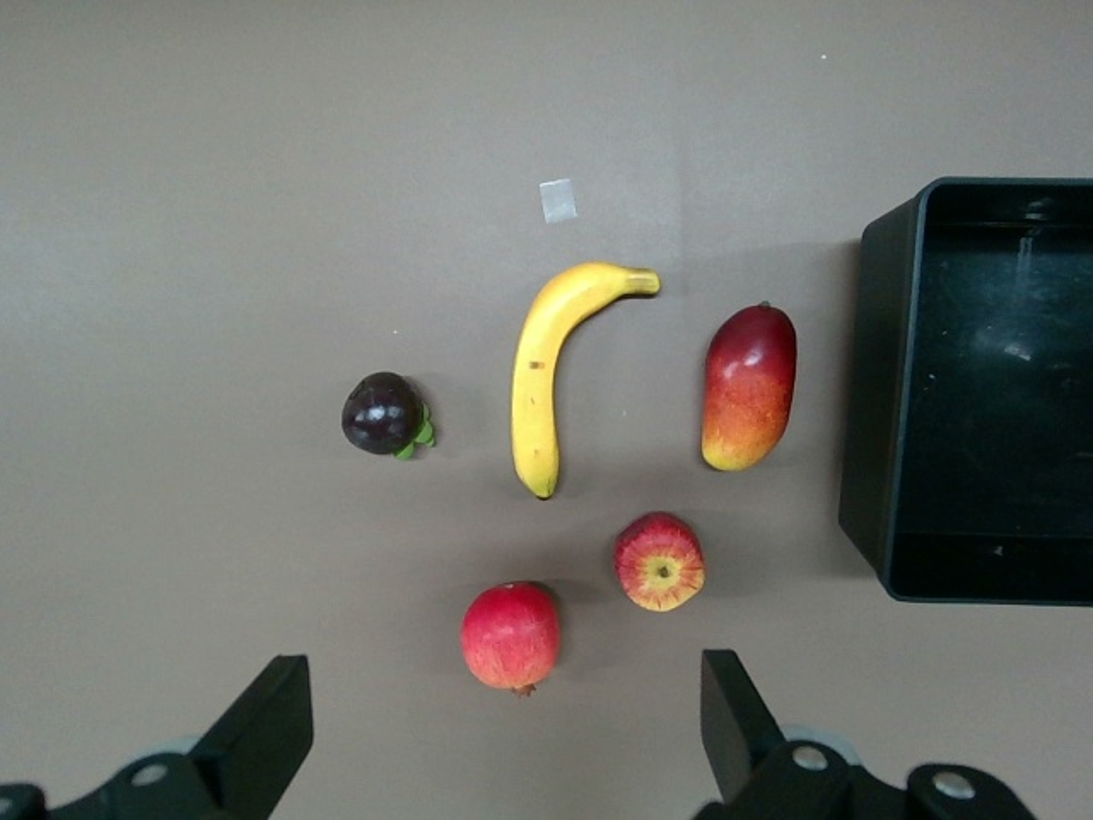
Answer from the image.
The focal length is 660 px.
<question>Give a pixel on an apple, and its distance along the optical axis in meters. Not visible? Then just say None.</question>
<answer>(x=661, y=561), 0.48 meters</answer>
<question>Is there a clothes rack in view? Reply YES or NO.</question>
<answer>NO</answer>
